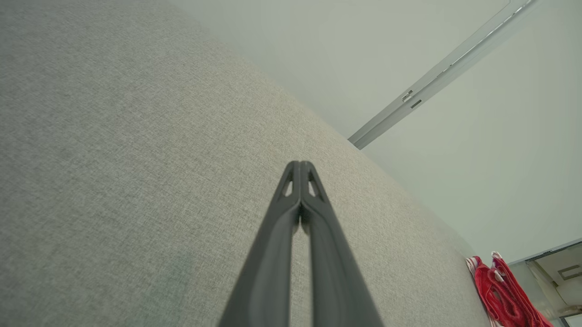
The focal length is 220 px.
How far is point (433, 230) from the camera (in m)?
0.451
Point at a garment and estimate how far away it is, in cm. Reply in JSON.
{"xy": [504, 295], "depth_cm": 39.1}
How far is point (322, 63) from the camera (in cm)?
66.4
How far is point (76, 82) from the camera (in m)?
0.172
